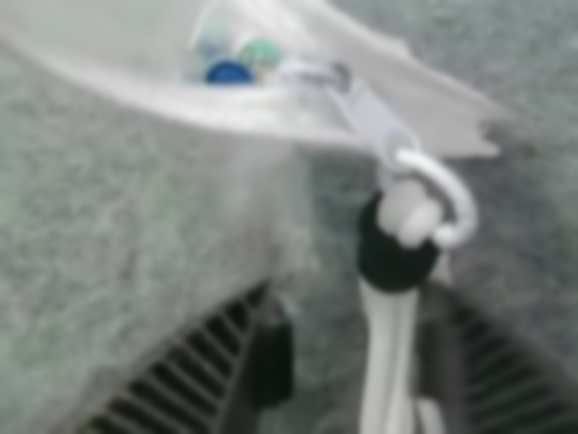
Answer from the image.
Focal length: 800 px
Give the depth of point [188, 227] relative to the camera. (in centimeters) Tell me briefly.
Close to 29.5 cm.

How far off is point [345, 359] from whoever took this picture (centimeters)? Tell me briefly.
Maybe 25.7 cm.

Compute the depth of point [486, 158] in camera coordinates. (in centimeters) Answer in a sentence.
The camera is 29.7 cm from point [486, 158].

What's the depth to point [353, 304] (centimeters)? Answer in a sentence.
The depth is 26.9 cm.

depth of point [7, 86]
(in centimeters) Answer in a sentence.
Its depth is about 35.0 cm.

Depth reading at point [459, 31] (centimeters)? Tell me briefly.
Somewhere near 34.2 cm.

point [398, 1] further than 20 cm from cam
yes

